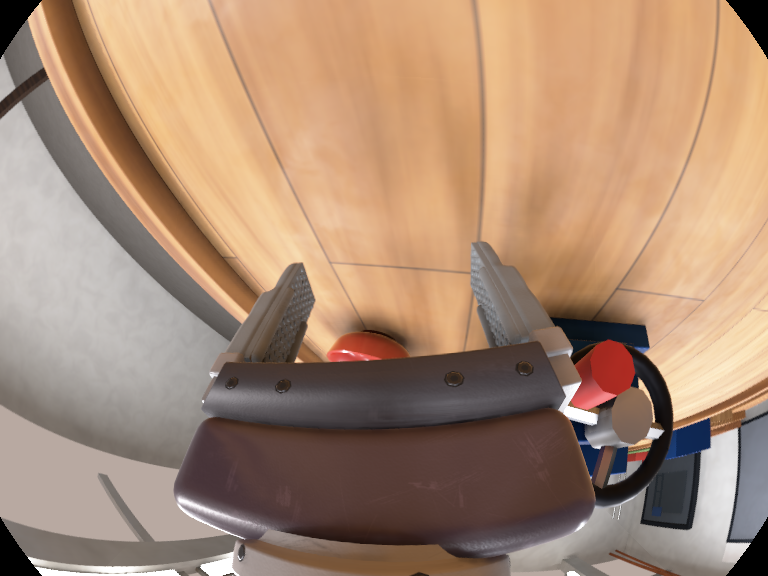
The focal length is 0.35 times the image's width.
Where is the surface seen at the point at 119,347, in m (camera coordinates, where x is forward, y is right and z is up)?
(2.824, -4.347, -0.978)

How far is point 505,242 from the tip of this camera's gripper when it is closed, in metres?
0.078

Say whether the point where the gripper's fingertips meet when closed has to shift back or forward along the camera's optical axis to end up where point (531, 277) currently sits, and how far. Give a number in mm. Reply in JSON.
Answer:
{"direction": "forward", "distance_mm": 24}

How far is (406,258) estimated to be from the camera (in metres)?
0.198

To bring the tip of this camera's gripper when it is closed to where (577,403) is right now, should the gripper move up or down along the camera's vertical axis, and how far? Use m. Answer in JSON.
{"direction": "down", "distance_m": 0.061}

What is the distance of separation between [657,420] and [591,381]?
123 mm

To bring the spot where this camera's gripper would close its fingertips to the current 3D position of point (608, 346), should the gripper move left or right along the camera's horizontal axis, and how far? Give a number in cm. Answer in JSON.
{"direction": "right", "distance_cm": 8.9}

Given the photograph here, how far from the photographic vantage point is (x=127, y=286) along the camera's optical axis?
9.809ft

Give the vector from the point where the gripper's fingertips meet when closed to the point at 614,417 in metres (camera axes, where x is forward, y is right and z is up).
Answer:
(-0.054, 0.127, -0.082)

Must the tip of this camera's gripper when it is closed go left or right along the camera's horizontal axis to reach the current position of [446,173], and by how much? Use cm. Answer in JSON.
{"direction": "right", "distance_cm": 3.1}

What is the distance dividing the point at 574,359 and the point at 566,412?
0.115ft

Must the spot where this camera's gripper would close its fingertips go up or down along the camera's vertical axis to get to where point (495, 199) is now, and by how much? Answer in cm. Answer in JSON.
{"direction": "up", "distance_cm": 4.0}

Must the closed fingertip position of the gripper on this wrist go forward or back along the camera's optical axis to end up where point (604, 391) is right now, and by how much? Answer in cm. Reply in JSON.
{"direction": "back", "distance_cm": 8.1}

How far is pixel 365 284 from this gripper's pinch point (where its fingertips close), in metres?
0.091

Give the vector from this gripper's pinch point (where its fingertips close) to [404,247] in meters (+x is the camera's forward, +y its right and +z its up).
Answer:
(0.035, 0.012, 0.020)

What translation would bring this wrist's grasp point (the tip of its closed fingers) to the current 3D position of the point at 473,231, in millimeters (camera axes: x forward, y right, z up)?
(6, 53, 26)

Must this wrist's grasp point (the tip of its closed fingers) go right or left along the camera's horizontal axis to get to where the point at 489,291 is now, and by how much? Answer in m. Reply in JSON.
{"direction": "right", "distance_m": 0.041}

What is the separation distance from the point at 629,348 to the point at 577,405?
0.093m

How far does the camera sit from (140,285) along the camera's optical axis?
3242 millimetres

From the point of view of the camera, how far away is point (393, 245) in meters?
0.190
